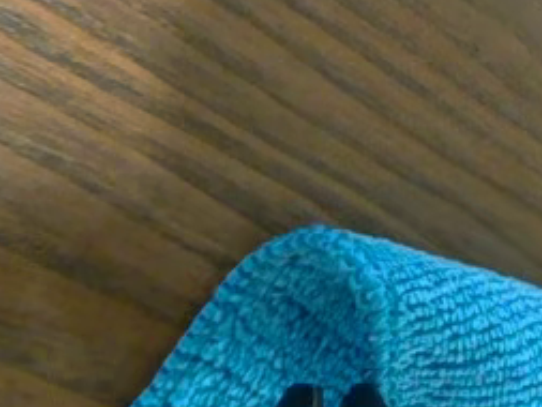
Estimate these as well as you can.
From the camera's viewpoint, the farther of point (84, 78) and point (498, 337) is point (498, 337).
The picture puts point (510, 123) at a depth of 121 millimetres.
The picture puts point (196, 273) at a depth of 103 millimetres.
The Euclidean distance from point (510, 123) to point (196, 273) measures 62 millimetres.
